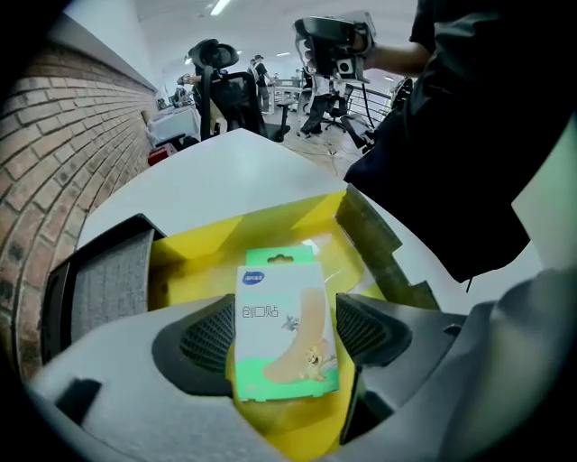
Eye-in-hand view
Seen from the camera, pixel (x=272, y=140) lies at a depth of 1.134 m.
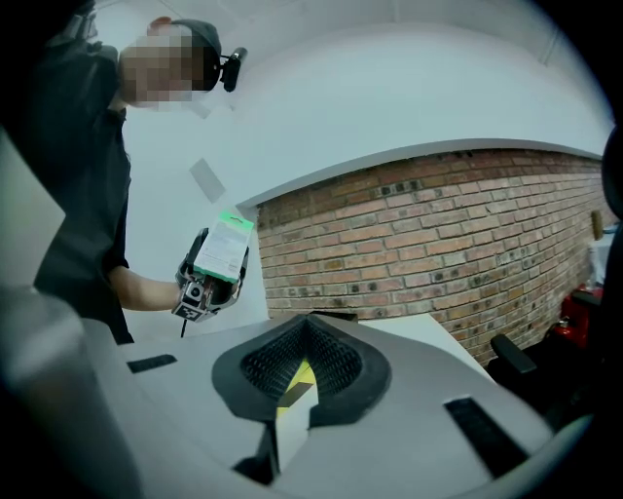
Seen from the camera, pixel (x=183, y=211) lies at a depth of 0.599 m.
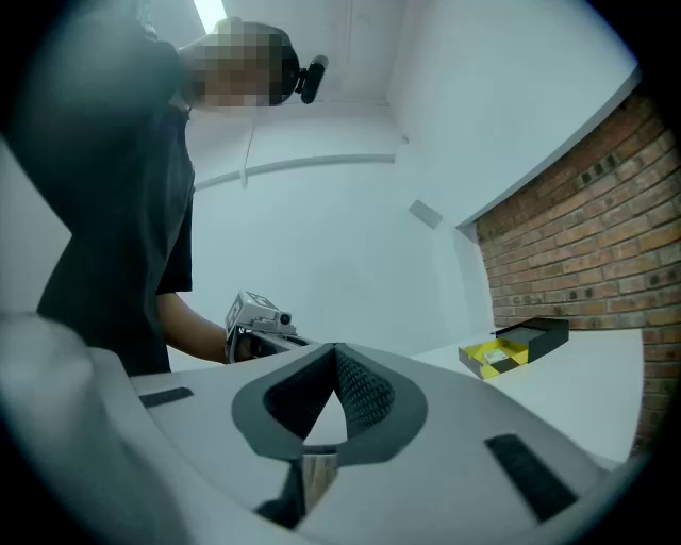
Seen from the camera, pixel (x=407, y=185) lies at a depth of 1.144 m.
